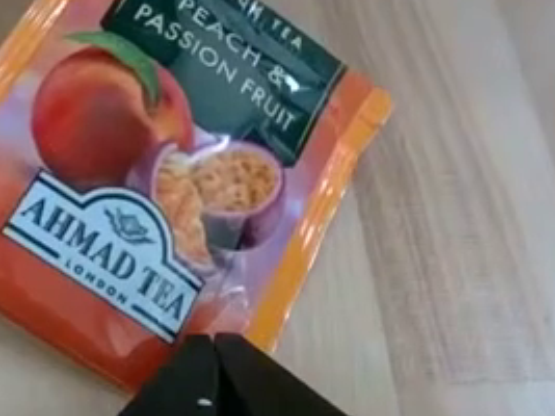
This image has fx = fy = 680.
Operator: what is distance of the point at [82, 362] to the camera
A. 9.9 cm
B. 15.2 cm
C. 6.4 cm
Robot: A. 9.9 cm
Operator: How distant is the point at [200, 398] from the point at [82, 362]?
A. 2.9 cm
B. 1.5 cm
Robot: A. 2.9 cm
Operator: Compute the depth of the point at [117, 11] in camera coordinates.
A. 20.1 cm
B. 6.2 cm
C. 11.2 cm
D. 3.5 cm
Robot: C. 11.2 cm
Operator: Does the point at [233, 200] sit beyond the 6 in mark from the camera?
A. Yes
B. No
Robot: B. No
